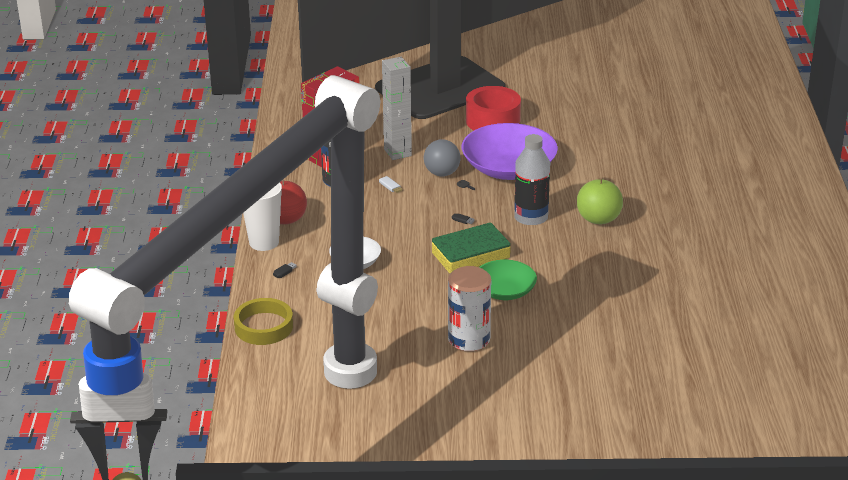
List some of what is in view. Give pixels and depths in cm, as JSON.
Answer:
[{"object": "cup", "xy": [264, 220], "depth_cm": 277.0}]

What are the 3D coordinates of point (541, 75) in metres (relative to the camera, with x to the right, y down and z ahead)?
(0.235, -0.329, 3.320)

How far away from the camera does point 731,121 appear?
3.161 metres

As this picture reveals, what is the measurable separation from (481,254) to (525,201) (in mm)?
150

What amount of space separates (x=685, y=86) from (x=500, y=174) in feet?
1.772

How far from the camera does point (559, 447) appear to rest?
2389 millimetres

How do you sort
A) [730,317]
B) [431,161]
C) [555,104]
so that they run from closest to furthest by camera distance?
[730,317] → [431,161] → [555,104]

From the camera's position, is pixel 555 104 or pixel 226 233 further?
pixel 226 233

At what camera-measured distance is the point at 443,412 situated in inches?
96.67

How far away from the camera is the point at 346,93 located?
7.399ft

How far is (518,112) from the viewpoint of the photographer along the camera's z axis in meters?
3.133

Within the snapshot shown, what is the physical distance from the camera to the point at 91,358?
2.021 m

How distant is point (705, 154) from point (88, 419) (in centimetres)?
141.5

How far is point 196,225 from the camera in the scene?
207.3cm

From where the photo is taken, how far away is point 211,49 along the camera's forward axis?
4424 mm

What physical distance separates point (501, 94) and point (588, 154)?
226 mm

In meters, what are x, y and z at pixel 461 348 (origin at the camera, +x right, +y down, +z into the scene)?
(0.058, 0.168, 2.571)

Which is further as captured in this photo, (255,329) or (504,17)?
(504,17)
